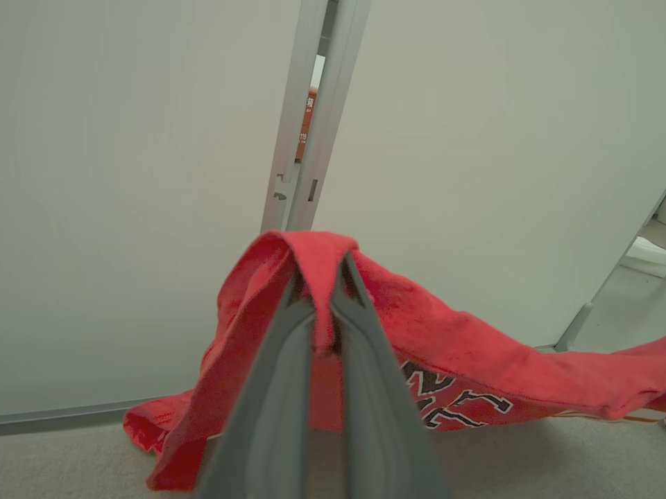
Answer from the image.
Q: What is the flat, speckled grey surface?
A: the floor
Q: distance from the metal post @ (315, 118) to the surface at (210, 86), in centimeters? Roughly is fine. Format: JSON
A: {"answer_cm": 14}
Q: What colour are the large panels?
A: white
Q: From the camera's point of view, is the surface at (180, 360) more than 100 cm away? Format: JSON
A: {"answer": false}
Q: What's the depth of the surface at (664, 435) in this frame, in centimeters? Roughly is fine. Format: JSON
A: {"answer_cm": 42}
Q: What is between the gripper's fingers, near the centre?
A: a piece of cloth
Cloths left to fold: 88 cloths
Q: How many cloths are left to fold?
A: There are 88 cloths left to fold.
